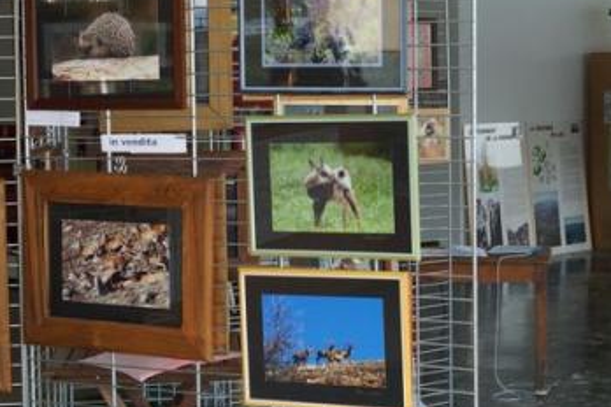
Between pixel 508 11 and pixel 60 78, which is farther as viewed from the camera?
pixel 508 11

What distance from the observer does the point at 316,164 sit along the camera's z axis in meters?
3.35

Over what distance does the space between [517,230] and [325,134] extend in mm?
9228

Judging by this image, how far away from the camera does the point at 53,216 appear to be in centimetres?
359

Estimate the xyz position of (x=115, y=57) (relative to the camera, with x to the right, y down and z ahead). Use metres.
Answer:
(-0.50, -0.39, 3.58)

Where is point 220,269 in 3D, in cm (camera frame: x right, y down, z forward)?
(-22, 17, 345)

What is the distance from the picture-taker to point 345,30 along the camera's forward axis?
11.0 ft

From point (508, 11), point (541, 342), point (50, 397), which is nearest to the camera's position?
point (50, 397)

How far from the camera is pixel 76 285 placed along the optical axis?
11.7ft

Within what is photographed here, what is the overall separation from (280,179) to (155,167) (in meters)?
1.19

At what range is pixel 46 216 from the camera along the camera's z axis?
3.61m

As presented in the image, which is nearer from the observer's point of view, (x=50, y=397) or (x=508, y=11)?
(x=50, y=397)

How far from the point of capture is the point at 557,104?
13.1 metres

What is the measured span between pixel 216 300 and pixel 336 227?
0.37 meters

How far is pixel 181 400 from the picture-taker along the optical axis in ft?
12.8

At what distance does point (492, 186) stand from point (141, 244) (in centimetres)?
890

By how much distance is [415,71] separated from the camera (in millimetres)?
3810

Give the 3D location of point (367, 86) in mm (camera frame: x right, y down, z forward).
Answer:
(154, -289, 3360)

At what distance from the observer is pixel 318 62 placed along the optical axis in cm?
339

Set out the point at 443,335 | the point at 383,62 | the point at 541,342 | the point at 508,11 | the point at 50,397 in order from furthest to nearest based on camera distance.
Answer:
the point at 508,11, the point at 443,335, the point at 541,342, the point at 50,397, the point at 383,62

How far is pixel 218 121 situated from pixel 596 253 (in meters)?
9.04

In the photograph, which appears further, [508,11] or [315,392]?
[508,11]

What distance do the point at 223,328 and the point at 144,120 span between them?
49.6 inches
